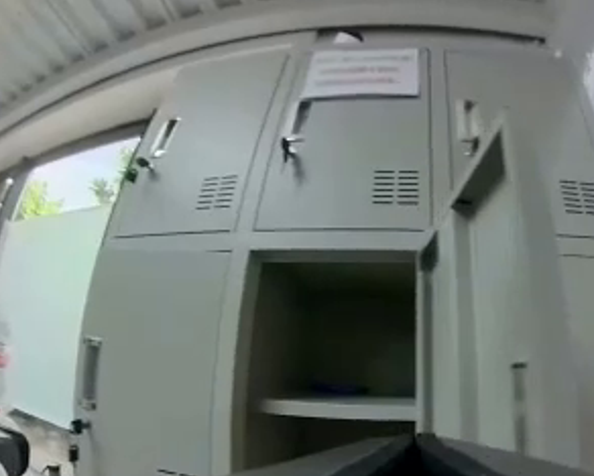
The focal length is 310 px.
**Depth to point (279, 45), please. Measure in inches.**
approx. 57.5 inches

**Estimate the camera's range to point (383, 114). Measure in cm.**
approx. 50.4 centimetres

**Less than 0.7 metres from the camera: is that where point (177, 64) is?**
no

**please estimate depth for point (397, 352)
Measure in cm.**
approx. 66.9 centimetres

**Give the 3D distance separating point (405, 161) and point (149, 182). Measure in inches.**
approx. 18.4 inches

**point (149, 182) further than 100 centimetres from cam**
no

